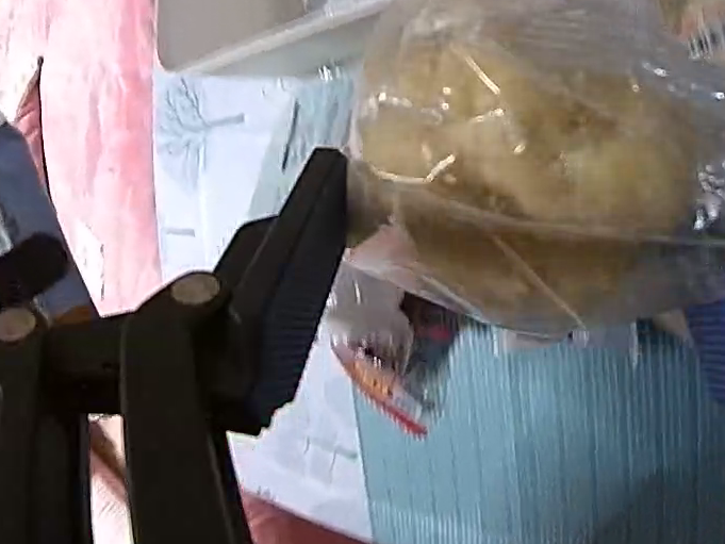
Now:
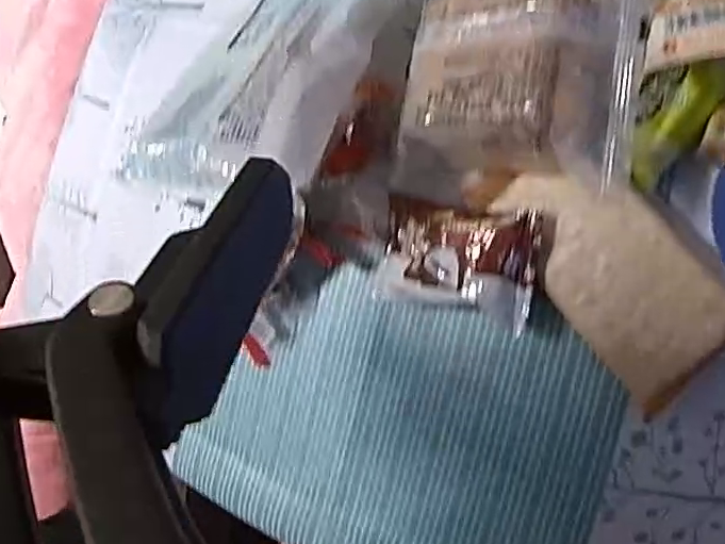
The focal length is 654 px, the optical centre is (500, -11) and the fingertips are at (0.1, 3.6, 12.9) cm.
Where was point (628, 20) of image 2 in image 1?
[653, 63]
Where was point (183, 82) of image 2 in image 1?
[257, 202]
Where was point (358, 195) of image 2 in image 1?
[456, 277]
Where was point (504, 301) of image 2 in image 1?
[616, 340]
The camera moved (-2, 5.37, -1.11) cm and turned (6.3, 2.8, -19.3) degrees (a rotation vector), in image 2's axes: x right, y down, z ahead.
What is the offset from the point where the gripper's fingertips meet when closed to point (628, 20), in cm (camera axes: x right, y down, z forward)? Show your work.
In image 1: (653, 63)
Lens distortion: small
Corrected for the turn = (653, 63) rotated by (-6.3, -2.8, 19.3) degrees = (578, 177)
Parallax in y = 177 − 20 = 157 px
Pixels from centre = 177 − (-11) = 188 px
Depth = (focal length × move down − pixels from centre × move ahead) / parallax = (654 × 5.37 − 188 × (-1.11)) / 157 = (3511.98 − (-208.68)) / 157 = 3720.66 / 157 = 23.7 cm
Right of the camera = (x − centre x) × depth / focal length = (628 − 500) × 23.7 / 654 = 4.6 cm
Down from the camera = (y − centre y) × depth / focal length = (20 − (-11)) × 23.7 / 654 = 1.1 cm
Offset = (right, down, depth) − fingertips = (4.6, 1.1, 23.7) − (0.1, 3.6, 12.9) = (4.5, -2.5, 10.8) cm
Would closing now pinch that exact spot? no
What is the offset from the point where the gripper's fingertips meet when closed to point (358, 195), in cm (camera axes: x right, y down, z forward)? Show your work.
In image 1: (456, 277)
Lens distortion: noticeable, but triangulation still works here
Corrected for the turn = (456, 277) rotated by (-6.3, -2.8, 19.3) degrees = (310, 330)
Parallax in y = 330 − 195 = 135 px
Pixels from centre = 330 − (-11) = 341 px
Depth = (focal length × move down − pixels from centre × move ahead) / parallax = (654 × 5.37 − 341 × (-1.11)) / 135 = (3511.98 − (-378.51)) / 135 = 3890.49 / 135 = 28.8 cm
Right of the camera ≈ -6.6 cm
Down from the camera ≈ 9.6 cm
Offset = (right, down, depth) − fingertips = (-6.6, 9.6, 28.8) − (0.1, 3.6, 12.9) = (-6.7, 6.0, 15.9) cm
Would closing now pinch that exact spot? no
